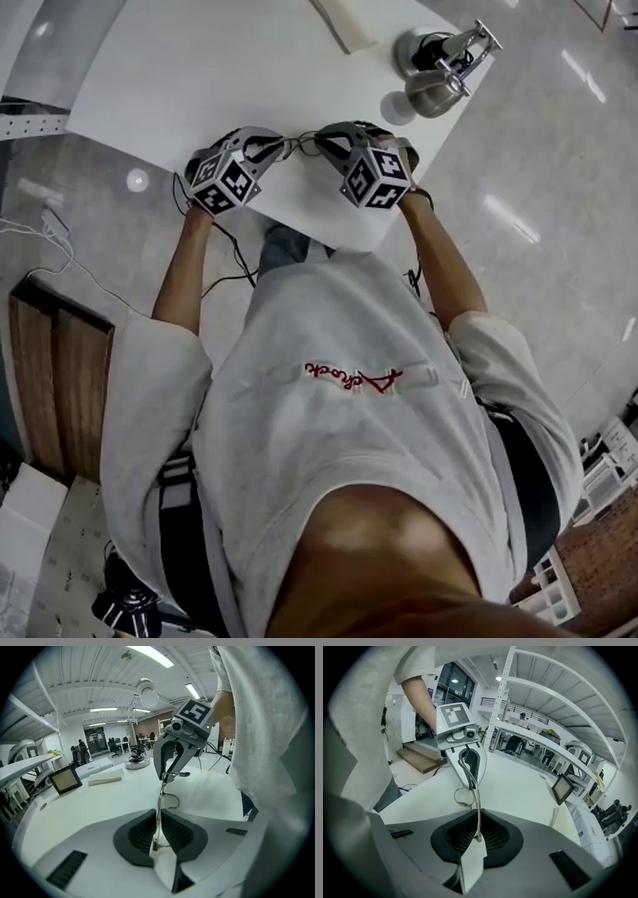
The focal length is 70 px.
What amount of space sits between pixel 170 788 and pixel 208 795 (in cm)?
11.1

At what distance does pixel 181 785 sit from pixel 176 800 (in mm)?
65

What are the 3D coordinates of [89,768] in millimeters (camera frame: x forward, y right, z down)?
(821, -926, -34)

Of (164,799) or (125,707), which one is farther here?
(125,707)

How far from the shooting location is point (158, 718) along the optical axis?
442.8 centimetres

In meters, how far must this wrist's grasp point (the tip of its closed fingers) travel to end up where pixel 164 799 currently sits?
0.075

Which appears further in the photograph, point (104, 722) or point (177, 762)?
point (104, 722)

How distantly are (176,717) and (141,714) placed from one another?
19.359ft

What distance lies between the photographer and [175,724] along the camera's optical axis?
0.451ft

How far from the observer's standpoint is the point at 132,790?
8.84 inches

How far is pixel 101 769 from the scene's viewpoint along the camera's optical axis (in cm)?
79.3

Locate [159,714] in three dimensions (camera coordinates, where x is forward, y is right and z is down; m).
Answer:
(4.311, 0.190, -3.789)

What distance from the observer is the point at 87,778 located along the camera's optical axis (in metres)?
0.314

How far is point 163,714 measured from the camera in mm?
4190

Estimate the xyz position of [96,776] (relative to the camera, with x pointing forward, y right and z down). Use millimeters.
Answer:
(278, -268, 29)

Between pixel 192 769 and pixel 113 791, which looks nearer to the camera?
pixel 113 791

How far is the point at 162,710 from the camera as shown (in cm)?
402.5

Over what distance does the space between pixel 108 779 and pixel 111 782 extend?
2.3 cm

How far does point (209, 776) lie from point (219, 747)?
4394mm

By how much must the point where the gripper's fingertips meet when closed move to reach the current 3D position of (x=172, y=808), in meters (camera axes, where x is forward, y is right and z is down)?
(0.046, 0.027, 0.033)

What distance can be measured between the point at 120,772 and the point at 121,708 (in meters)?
4.779

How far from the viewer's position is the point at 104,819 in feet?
0.441

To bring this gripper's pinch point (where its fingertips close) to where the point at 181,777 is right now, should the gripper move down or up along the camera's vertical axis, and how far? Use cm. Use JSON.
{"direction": "up", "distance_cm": 2.8}

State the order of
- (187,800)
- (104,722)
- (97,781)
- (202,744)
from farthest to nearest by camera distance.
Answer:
(104,722) → (97,781) → (187,800) → (202,744)

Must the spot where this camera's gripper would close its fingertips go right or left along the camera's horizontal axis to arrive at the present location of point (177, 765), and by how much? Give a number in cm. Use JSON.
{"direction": "right", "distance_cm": 3.4}

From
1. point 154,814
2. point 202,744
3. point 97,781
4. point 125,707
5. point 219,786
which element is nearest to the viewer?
point 154,814

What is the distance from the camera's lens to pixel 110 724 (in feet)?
14.315
